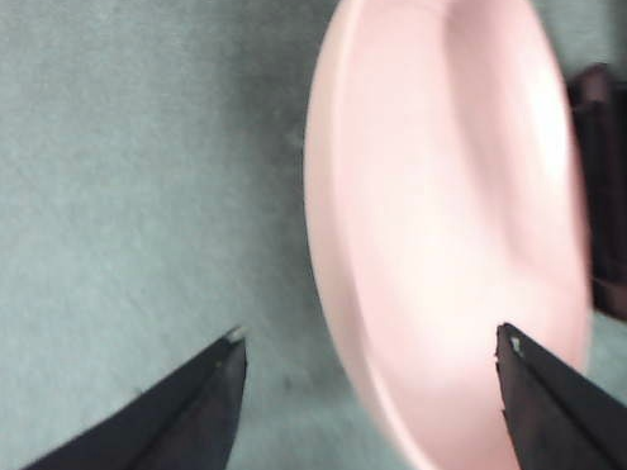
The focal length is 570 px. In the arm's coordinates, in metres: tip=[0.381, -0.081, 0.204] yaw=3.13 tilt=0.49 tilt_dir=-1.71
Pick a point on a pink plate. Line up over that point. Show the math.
Pink plate: at (443, 195)
Spot straight below the gripper: (370, 334)
Gap right in the image ≈ 0.040 m
Gap up in the image ≈ 0.052 m
Image right, in the arm's axes = (cos(yaw), sin(yaw)) = (cos(3.13), sin(3.13)) = (-1.000, 0.012)
Image up, in the arm's axes = (-sin(yaw), cos(yaw)) = (-0.012, -1.000)
Move = gap right × image right + gap up × image up = 0.040 × (-1.000, 0.012) + 0.052 × (-0.012, -1.000) = (-0.041, -0.052) m
Goal = tip + move = (0.381, -0.081) + (-0.041, -0.052) = (0.340, -0.133) m
Distance to move = √((-0.041)² + (-0.052)²) = 0.066 m
Already lined up (within 0.02 m)? 0.066 ≥ 0.02, so no
